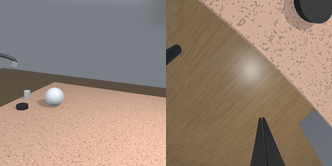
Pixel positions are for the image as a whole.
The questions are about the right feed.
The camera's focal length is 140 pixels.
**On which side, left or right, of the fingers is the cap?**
right

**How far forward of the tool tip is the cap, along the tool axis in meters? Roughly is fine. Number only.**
0.03

